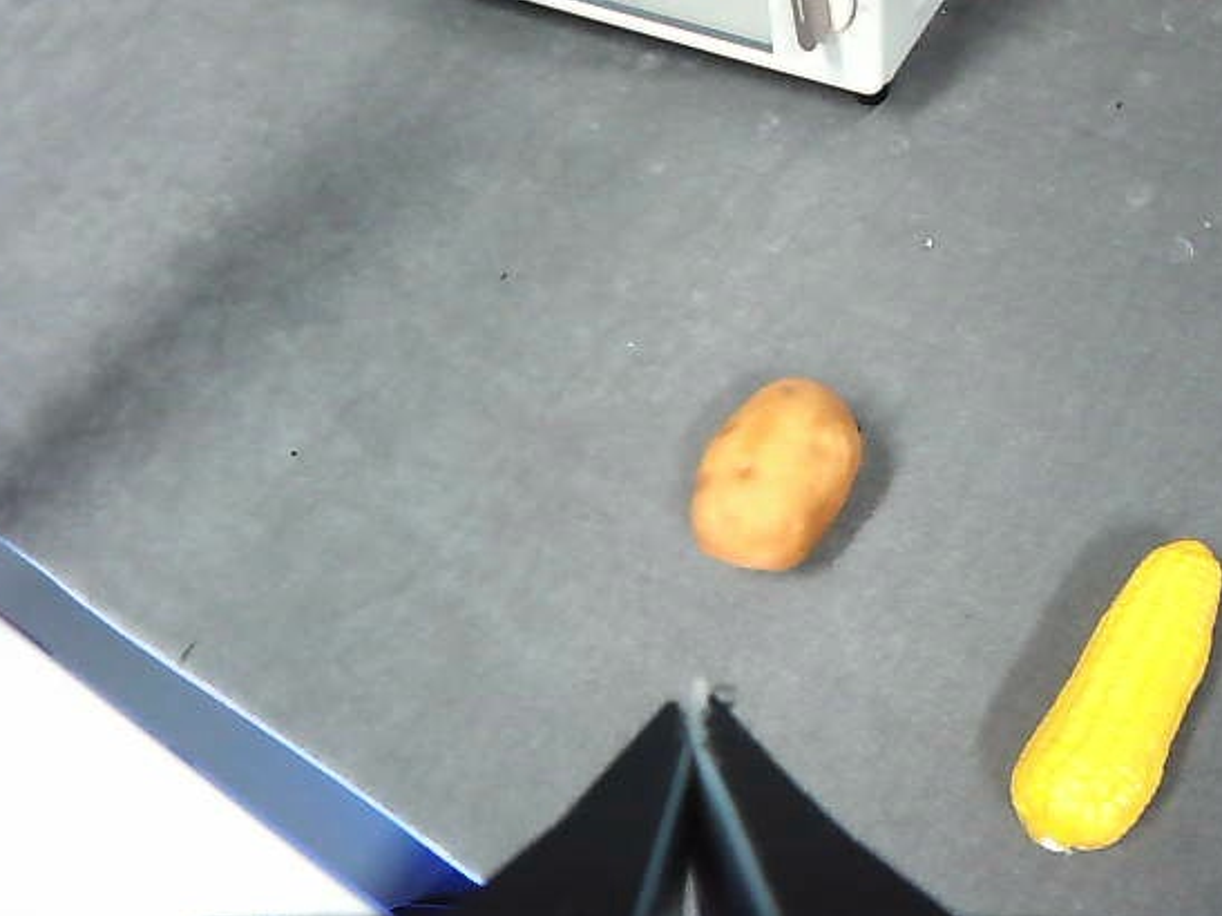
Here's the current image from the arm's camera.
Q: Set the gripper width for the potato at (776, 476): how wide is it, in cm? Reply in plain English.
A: To grasp the potato at (776, 476), the gripper must open about 6.1cm.
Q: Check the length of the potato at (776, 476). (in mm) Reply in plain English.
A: At its longest, the potato at (776, 476) measures roughly 86mm.
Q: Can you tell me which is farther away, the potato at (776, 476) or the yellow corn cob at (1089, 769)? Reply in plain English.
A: Looking at the potato at (776, 476) and the yellow corn cob at (1089, 769), the one further back is the potato.
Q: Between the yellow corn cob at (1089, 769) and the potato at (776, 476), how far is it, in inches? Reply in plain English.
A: The vector from the potato at (776, 476) to the yellow corn cob at (1089, 769) has a length of 6.2in.
